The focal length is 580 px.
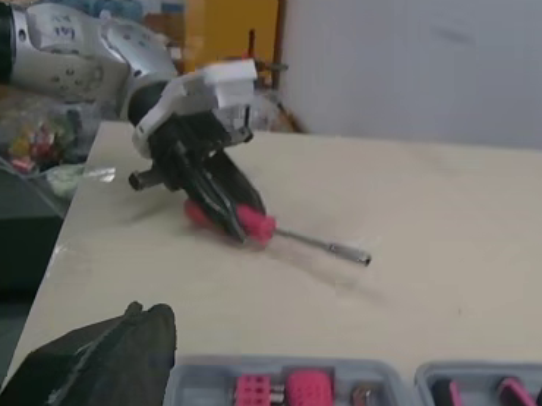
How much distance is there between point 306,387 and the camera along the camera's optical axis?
271mm

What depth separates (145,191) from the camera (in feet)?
1.635

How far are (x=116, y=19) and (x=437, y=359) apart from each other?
14.36 inches

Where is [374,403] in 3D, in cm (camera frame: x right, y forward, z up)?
(5.0, 27.0, -9.8)

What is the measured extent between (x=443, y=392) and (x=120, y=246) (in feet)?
0.798

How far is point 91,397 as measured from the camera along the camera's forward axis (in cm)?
6.7

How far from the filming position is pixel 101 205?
0.465 m

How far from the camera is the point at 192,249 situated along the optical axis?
419 millimetres

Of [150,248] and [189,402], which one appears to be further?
[150,248]

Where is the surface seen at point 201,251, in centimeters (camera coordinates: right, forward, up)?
(-4.9, 41.8, -3.6)

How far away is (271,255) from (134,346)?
0.342 meters

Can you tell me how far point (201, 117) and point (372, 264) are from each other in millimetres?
165

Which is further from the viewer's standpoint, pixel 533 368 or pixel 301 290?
pixel 301 290

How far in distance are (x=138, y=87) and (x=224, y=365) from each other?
27.6 cm

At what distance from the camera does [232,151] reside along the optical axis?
622 millimetres

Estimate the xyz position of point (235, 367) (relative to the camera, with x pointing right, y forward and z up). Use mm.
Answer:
(-18, 281, -81)

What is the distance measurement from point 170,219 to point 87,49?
0.454ft

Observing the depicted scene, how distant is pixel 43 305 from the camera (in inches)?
13.76

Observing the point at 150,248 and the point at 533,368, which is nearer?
the point at 533,368

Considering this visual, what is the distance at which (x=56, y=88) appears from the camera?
1.518 feet

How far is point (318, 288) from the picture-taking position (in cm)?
38.8
